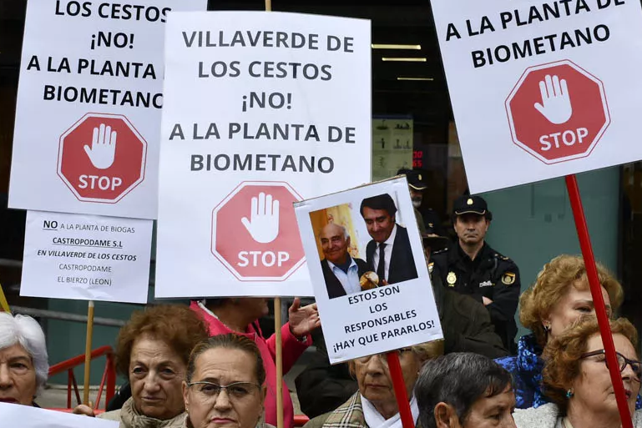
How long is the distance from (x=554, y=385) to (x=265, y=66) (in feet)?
5.01

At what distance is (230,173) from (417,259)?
2.77ft

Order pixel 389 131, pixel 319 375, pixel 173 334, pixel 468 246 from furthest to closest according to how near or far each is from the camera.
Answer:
1. pixel 389 131
2. pixel 468 246
3. pixel 319 375
4. pixel 173 334

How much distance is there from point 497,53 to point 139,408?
186cm

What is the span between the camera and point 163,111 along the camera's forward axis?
436cm

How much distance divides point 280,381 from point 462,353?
58 cm

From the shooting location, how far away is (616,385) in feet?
12.9

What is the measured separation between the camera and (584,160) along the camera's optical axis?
4.14 meters

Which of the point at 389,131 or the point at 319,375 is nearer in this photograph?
the point at 319,375

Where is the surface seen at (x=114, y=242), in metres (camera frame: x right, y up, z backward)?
(-0.87, -0.12, -5.66)

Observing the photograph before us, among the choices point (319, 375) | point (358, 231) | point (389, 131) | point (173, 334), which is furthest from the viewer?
point (389, 131)

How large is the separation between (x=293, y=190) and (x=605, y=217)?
747cm

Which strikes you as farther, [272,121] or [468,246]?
[468,246]

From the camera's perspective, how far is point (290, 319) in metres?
5.73

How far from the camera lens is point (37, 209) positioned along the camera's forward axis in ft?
18.0

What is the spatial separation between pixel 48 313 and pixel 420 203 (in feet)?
11.0

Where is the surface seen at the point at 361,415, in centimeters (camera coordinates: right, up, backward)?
(15, -74, -479)

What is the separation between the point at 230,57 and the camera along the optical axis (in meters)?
4.30

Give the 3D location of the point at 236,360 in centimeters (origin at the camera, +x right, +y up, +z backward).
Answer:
(-26, -46, -419)

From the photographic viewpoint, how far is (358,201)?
144 inches

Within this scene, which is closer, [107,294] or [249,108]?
[249,108]

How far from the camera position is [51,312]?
1083cm

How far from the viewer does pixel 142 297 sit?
5.69 meters
